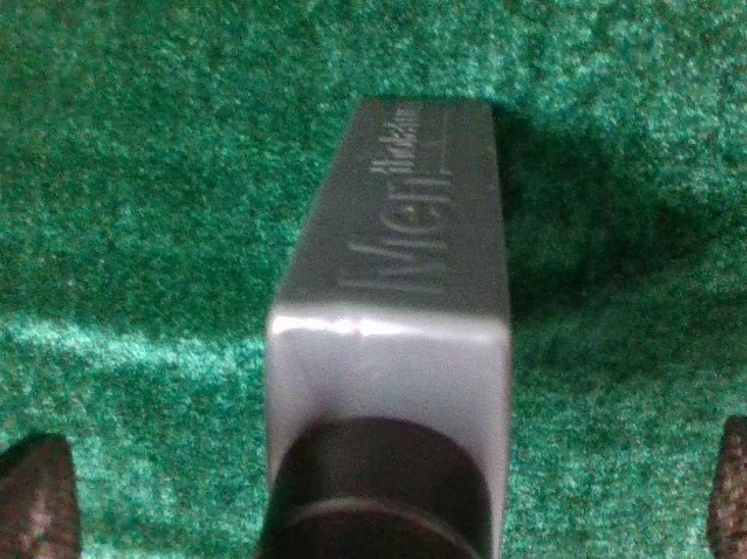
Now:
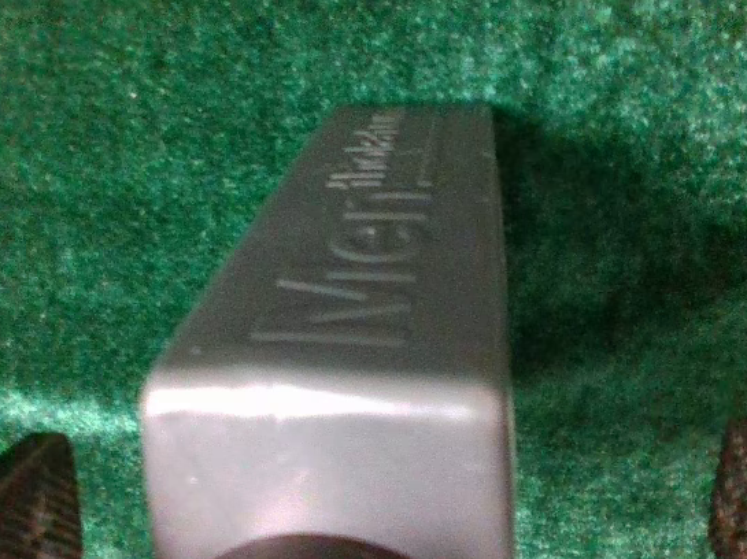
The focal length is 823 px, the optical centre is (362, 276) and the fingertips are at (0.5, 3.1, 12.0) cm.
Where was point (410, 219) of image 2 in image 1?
[438, 201]
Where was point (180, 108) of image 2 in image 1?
[232, 92]
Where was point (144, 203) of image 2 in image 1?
[195, 169]
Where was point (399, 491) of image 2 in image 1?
[440, 389]
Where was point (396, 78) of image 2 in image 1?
[414, 76]
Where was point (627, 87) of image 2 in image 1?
[600, 92]
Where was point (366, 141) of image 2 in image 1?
[395, 133]
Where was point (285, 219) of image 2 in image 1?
[345, 196]
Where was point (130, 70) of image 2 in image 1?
[192, 58]
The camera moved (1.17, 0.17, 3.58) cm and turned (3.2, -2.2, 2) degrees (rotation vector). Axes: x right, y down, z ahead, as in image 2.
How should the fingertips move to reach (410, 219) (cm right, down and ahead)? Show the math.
In image 1: (438, 201)
Lens distortion: small
Without the rotation = (438, 201) rotated by (-3.2, 2.2, -2) degrees = (468, 244)
Shift in x = 468 - 410 = 58 px
Pixels from centre = 468 - 362 = 106 px
Depth = (focal length × move right - pixels from centre × move ahead) / shift = (823 × 1.17 - 106 × 3.58) / 58 = (962.91 - 379.48) / 58 = 583.43 / 58 = 10.1 cm
Right of the camera = (x - centre x) × depth / focal length = (410 - 362) × 10.1 / 823 = 0.6 cm
Down from the camera = (y - centre y) × depth / focal length = (219 - 276) × 10.1 / 823 = -0.7 cm
From the fingertips = (right, down, depth) - fingertips = (0.6, -0.7, 10.1) - (0.5, 3.1, 12.0) = (0.1, -3.8, -1.9) cm
Between the fingers? no
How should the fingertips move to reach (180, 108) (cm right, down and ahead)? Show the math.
In image 1: (232, 92)
Lens distortion: small
Without the rotation = (232, 92) rotated by (-3.2, 2.2, -2) degrees = (260, 145)
Shift in x = 260 - 180 = 80 px
Pixels from centre = 260 - 362 = -102 px
Depth = (focal length × move right - pixels from centre × move ahead) / shift = (823 × 1.17 - (-102) × 3.58) / 80 = (962.91 - (-365.16)) / 80 = 1328.07 / 80 = 16.6 cm
Right of the camera = (x - centre x) × depth / focal length = (180 - 362) × 16.6 / 823 = -3.7 cm
Down from the camera = (y - centre y) × depth / focal length = (108 - 276) × 16.6 / 823 = -3.4 cm
From the fingertips = (right, down, depth) - fingertips = (-3.7, -3.4, 16.6) - (0.5, 3.1, 12.0) = (-4.2, -6.5, 4.6) cm
Between the fingers? no
